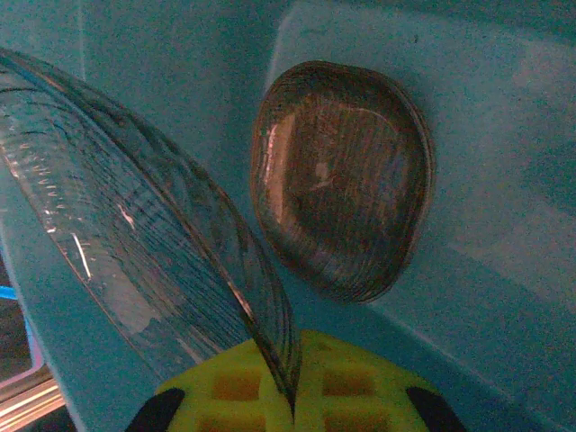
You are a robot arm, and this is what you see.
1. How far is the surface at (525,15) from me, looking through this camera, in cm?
It's roughly 15.7cm from the lens.
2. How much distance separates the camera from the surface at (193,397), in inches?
Maybe 2.4in.
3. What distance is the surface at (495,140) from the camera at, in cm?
It's roughly 17.8cm from the lens.
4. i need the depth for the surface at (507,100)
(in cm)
Around 17.1cm.
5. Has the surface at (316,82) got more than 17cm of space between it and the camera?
yep
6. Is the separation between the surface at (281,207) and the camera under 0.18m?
nope
